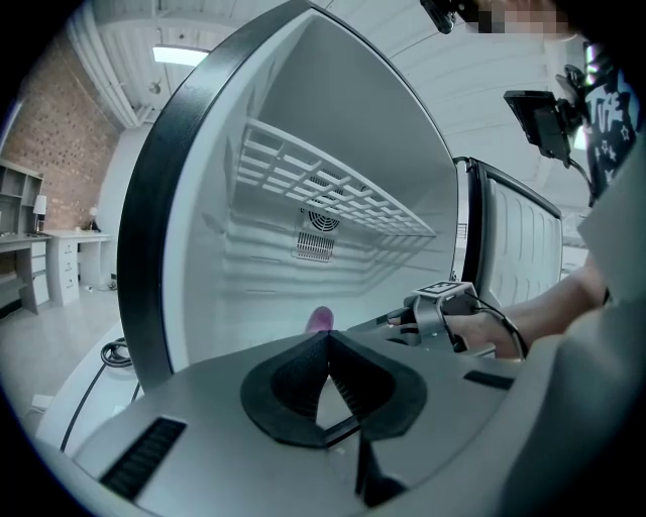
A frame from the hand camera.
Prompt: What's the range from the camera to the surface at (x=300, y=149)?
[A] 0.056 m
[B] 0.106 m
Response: [B] 0.106 m

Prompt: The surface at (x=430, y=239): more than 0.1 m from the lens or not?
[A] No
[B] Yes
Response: [B] Yes

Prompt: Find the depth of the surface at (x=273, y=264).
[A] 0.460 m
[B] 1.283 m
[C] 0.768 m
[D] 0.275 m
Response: [D] 0.275 m

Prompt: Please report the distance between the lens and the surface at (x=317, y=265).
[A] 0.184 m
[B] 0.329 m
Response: [B] 0.329 m

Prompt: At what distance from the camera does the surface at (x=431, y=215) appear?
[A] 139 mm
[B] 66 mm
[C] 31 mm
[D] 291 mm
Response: [D] 291 mm

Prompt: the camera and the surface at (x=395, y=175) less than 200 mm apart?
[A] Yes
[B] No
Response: [B] No

